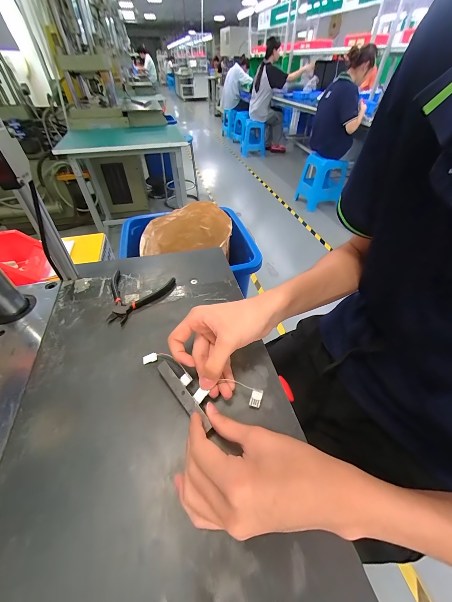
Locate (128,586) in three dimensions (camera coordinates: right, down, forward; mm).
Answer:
(-73, 215, 176)

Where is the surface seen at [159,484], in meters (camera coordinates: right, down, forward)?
(-0.062, 0.171, 0.220)

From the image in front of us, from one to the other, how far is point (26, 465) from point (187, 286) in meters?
0.29

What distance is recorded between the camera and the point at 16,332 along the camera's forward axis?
1.124 ft

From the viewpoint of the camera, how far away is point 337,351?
43.2cm

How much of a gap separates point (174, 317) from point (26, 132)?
2.42 meters

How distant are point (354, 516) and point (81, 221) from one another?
2.88 meters

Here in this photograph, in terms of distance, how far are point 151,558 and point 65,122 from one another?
2.68m

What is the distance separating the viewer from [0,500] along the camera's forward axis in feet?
0.67

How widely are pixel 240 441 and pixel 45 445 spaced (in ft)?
0.64

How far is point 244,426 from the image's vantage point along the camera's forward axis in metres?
0.22

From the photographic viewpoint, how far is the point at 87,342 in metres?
0.32

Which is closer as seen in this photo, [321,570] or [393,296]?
[321,570]

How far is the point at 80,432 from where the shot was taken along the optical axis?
246 millimetres

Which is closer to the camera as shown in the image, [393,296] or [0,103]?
[393,296]

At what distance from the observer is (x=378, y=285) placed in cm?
36.2

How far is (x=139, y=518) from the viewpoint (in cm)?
20.3

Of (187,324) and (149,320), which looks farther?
(149,320)

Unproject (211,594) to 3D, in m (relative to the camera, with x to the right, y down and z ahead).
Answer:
(-0.011, 0.217, 0.173)

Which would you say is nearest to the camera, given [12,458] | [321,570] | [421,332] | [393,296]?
[321,570]

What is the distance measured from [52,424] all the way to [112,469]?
8.5 centimetres

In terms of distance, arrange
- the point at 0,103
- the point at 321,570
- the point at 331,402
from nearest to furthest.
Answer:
the point at 321,570
the point at 331,402
the point at 0,103

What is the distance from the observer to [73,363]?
302 millimetres
